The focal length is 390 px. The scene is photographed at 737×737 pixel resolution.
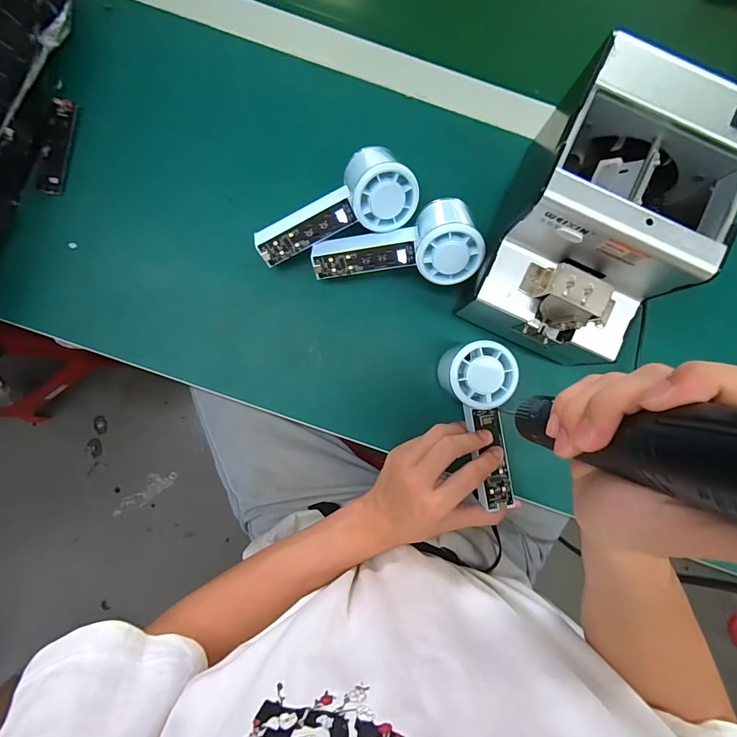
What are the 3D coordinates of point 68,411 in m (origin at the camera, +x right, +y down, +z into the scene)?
(-0.793, 0.113, 1.041)

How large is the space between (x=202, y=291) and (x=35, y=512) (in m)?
0.979

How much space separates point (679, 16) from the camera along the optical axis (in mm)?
464

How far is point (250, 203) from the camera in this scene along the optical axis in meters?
0.399

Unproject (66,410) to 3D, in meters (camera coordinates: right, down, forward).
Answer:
(-0.799, 0.111, 1.041)

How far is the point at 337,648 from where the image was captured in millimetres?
261

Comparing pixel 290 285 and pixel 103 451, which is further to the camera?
pixel 103 451

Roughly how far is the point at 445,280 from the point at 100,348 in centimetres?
33.1

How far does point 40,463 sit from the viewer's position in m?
0.987

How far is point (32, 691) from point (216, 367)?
0.250 metres

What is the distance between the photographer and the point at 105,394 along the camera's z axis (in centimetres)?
108.6

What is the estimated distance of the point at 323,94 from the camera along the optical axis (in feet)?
1.309

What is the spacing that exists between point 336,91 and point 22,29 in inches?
11.07

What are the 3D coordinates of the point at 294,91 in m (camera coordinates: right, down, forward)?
(-0.075, -0.279, 0.397)

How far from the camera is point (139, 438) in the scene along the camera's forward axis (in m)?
1.141

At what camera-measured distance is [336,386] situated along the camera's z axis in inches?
15.43

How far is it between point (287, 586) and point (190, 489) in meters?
0.888

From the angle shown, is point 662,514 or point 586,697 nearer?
point 662,514

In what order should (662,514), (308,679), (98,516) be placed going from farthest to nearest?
(98,516) → (308,679) → (662,514)

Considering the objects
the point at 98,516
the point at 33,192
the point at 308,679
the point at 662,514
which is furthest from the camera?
the point at 98,516

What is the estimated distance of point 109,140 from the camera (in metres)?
0.384

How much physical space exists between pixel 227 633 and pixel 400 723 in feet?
0.583
